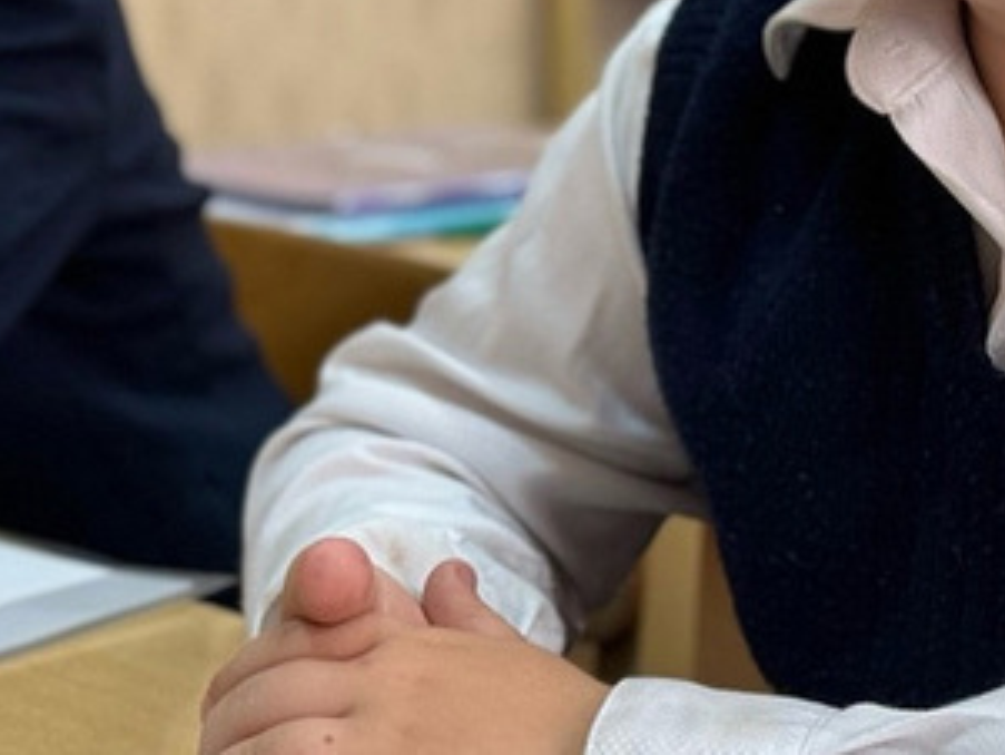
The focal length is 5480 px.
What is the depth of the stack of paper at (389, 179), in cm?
197.6
